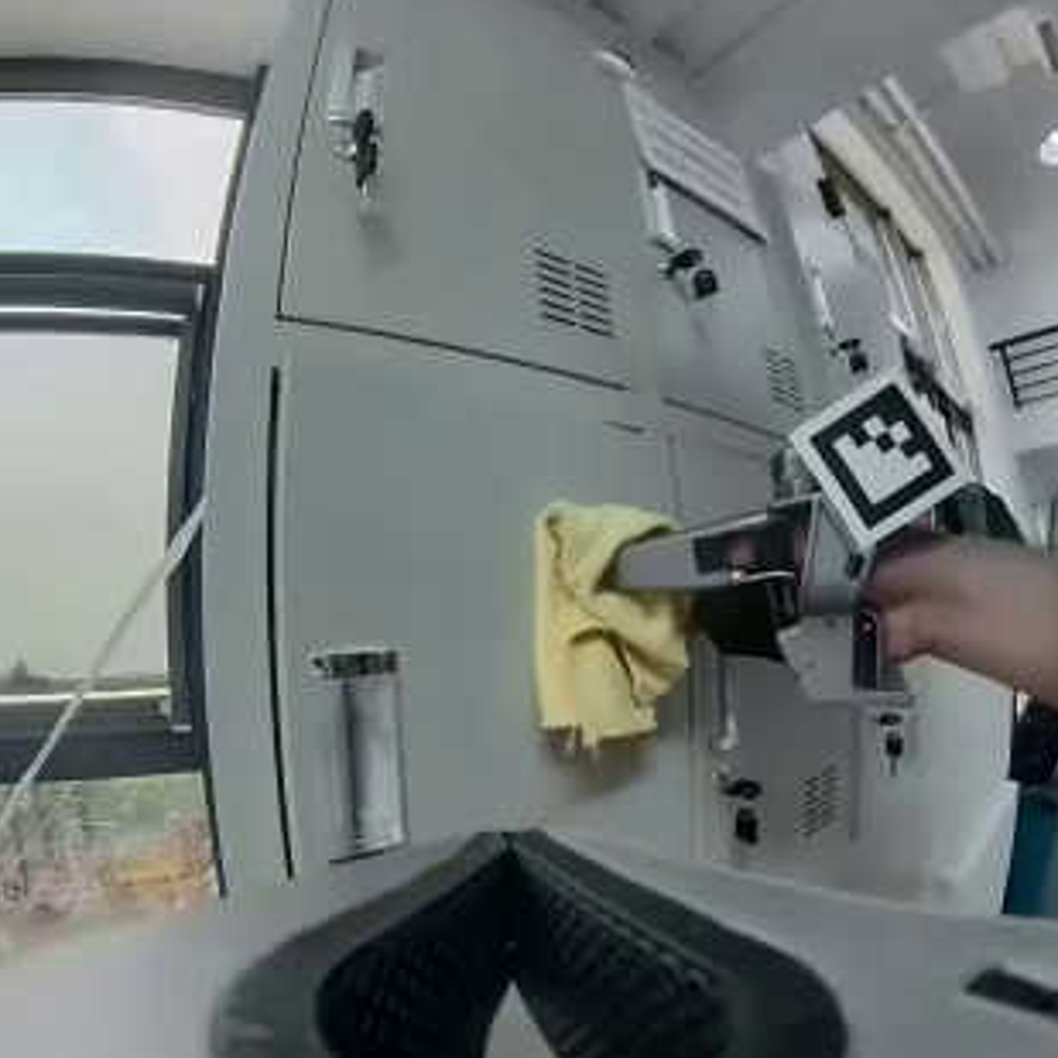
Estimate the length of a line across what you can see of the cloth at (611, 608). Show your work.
Real span: about 14.0 cm
Edges: (611, 505), (611, 741)
Span in the image = 741 - 505 = 236 px
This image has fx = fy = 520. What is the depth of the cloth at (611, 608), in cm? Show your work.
Depth = focal length * real span / span in the image = 520 * 14.0 / 236 = 30.8 cm
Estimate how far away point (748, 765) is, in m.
0.405
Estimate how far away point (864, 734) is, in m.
0.514
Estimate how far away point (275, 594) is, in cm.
23.3
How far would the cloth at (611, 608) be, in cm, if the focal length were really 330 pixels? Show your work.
Depth = focal length * real span / span in the image = 330 * 14.0 / 236 = 19.6 cm
